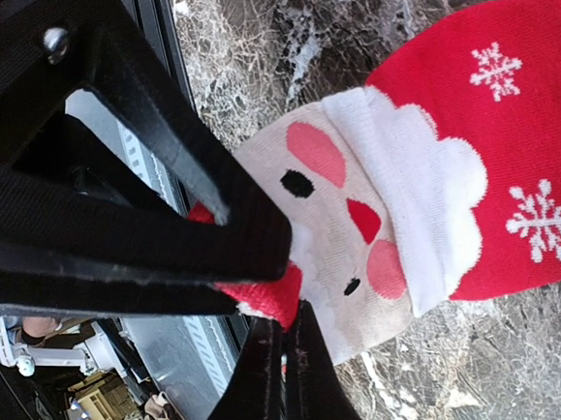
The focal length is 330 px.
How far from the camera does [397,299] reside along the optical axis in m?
0.094

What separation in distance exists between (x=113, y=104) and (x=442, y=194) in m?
0.087

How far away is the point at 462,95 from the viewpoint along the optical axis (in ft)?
0.249

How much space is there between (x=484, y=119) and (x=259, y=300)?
7.3cm

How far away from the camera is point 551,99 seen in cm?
6.0

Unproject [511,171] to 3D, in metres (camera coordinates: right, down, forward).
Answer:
(0.062, -0.010, 0.074)

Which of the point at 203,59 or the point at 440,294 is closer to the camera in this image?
the point at 440,294

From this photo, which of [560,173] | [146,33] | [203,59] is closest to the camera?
[560,173]

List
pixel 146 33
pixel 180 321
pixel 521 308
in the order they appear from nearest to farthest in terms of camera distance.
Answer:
1. pixel 521 308
2. pixel 146 33
3. pixel 180 321

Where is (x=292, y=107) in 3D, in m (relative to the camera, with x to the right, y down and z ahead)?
(0.005, -0.041, 0.129)

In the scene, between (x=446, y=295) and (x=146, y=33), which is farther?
(x=146, y=33)

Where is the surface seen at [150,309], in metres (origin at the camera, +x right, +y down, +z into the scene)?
(-0.028, 0.021, 0.066)

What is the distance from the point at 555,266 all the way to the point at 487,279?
0.072 ft

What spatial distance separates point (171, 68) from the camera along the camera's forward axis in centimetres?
18.1

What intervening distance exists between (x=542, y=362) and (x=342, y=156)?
10.2 centimetres

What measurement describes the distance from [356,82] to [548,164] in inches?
2.63

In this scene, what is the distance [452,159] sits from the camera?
0.083 m

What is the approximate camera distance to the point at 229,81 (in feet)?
0.490

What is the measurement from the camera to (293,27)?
0.114 m

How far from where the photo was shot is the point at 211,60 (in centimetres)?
15.3

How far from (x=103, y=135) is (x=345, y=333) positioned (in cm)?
31.0

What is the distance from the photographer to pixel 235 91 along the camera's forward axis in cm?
14.9

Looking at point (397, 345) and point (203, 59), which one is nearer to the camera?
point (397, 345)
